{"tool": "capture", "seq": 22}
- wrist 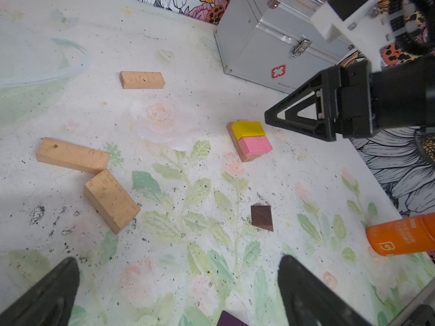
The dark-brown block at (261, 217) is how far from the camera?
33.6 cm
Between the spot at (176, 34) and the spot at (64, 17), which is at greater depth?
The spot at (176, 34)
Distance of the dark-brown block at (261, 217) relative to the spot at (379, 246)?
27.3 cm
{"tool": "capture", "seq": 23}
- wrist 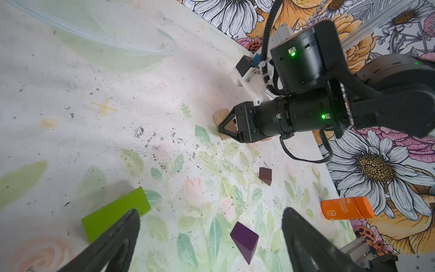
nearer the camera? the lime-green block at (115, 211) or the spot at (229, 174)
The lime-green block at (115, 211)
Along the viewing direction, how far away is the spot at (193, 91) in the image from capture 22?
40.7 cm
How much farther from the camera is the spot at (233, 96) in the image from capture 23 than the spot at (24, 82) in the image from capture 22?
21.7 cm
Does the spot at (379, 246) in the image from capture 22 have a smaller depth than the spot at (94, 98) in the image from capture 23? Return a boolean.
False
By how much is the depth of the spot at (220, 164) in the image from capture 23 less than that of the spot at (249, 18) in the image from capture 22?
11.7 cm
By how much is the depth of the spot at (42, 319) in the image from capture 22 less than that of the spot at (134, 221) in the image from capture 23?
2.4 cm
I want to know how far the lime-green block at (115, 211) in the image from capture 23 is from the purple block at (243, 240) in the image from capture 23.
20.3 cm
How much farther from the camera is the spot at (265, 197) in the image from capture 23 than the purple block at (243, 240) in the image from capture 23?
9.8 cm
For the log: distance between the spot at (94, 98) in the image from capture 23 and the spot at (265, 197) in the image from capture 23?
37.5 cm
